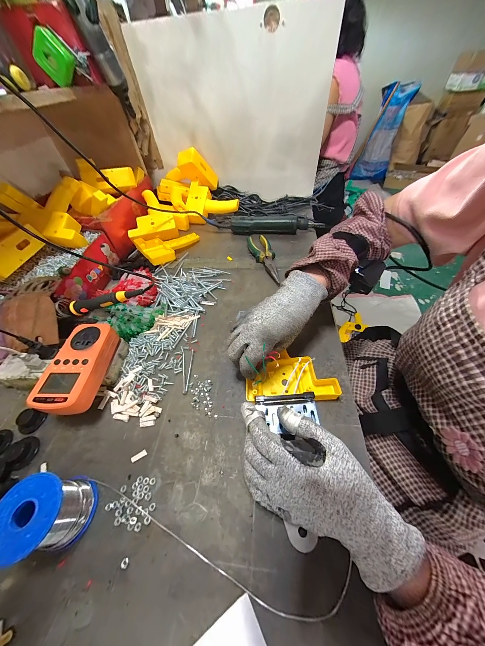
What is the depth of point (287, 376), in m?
0.298
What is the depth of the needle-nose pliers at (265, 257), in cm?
50.8
